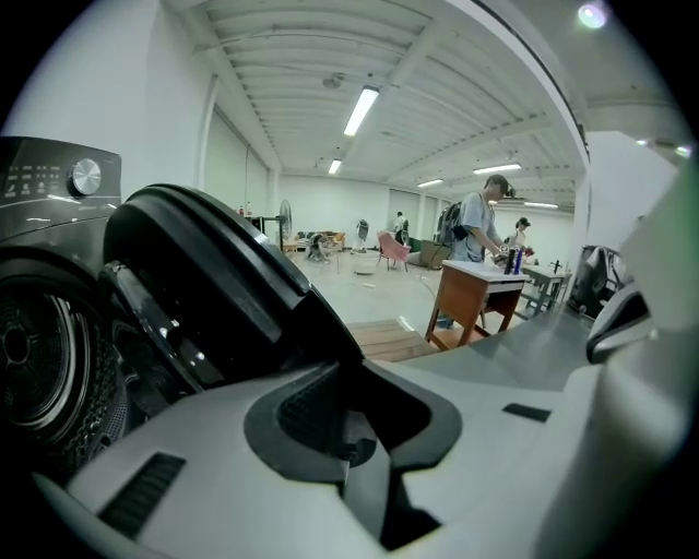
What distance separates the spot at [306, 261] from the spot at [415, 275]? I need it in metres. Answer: 2.7 metres
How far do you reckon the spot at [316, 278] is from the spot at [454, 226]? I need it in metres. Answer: 2.3 metres
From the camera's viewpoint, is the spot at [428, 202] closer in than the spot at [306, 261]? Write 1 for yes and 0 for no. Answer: 0
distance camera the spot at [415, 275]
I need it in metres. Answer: 3.6 metres
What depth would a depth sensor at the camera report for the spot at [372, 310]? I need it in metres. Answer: 2.0 metres
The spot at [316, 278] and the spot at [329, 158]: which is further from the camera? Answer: The spot at [329, 158]
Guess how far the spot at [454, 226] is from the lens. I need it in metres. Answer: 1.3 metres
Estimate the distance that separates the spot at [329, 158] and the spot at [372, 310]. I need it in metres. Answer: 4.5 metres
